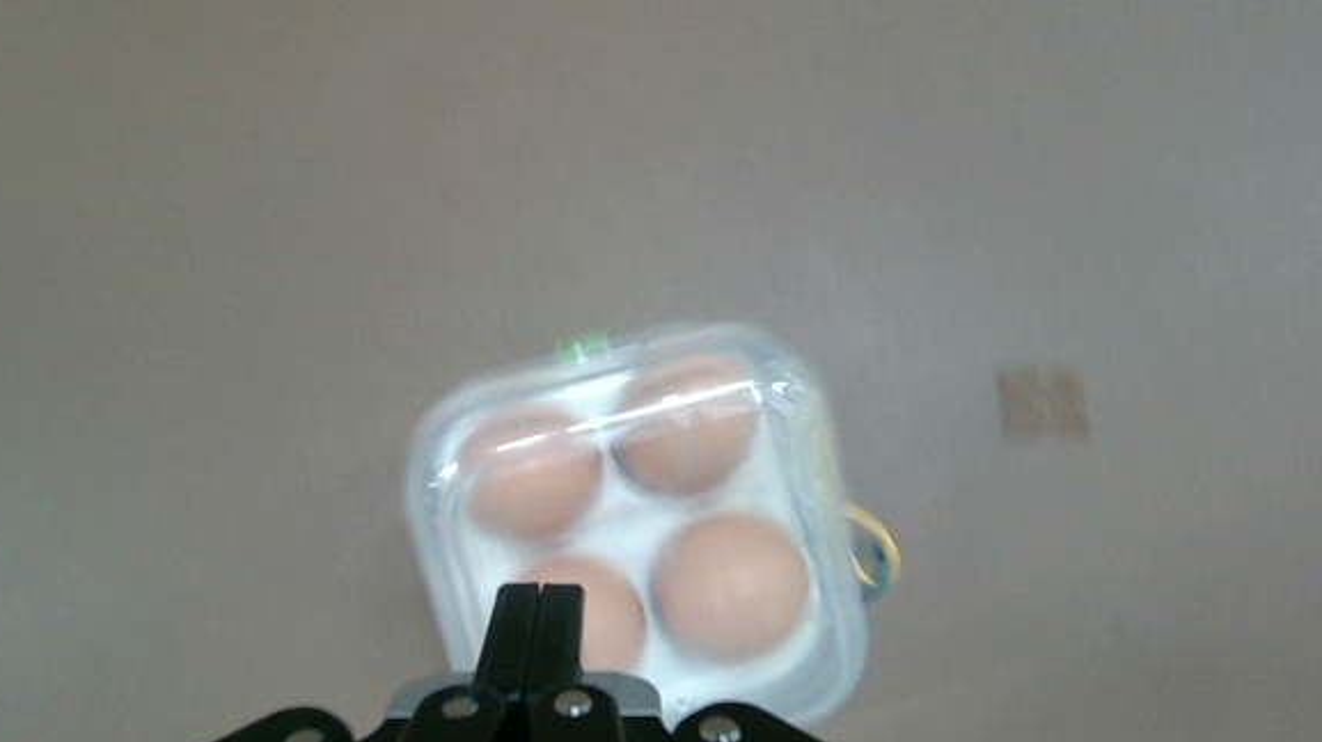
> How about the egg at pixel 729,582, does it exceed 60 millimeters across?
no
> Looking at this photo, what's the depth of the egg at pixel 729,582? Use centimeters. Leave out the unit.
22.0
